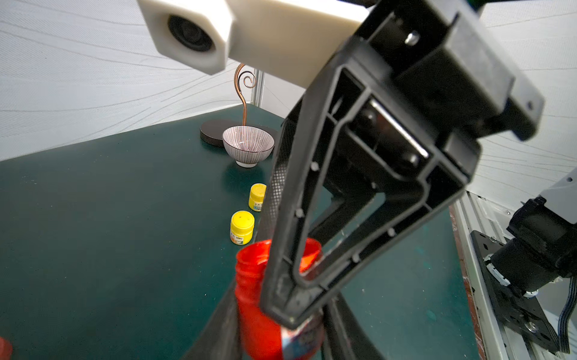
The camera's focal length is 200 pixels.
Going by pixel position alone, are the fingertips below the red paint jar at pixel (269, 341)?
No.

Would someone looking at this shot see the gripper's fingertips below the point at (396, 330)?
No.

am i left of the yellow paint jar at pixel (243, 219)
No.

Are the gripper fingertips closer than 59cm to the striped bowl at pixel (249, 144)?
Yes.

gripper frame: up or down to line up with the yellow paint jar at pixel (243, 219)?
Down.

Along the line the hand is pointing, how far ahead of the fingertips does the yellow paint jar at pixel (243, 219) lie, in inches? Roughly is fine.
About 7in.

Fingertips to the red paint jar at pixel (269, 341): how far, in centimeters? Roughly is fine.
About 3cm.

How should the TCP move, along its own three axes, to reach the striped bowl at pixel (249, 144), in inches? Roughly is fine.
Left by 3in / down by 3in / forward by 16in.

